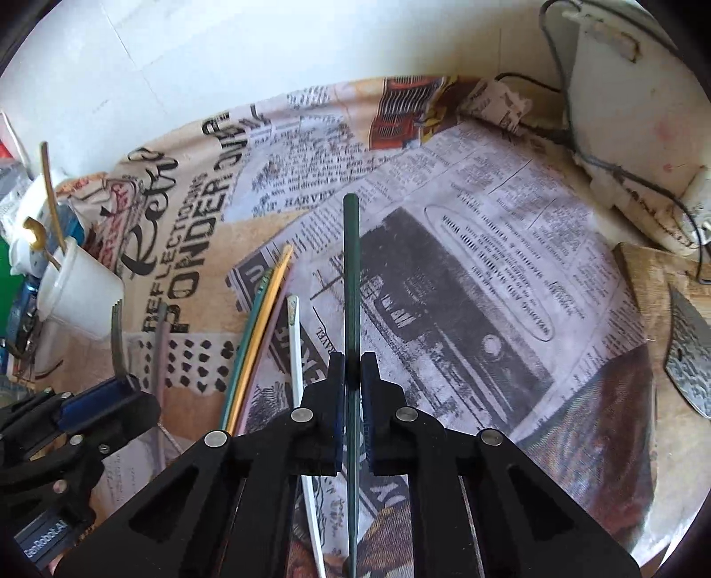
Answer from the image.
Find the depth of the dark green chopstick @ (x=351, y=276). Measure in centimetres.
~12.3 cm
Depth of the point at (x=573, y=194) from the viewer in centimetres?
~18.3 cm
Find the distance between the point at (x=441, y=148) and the camera. Measure in centimetres.
~23.3 cm
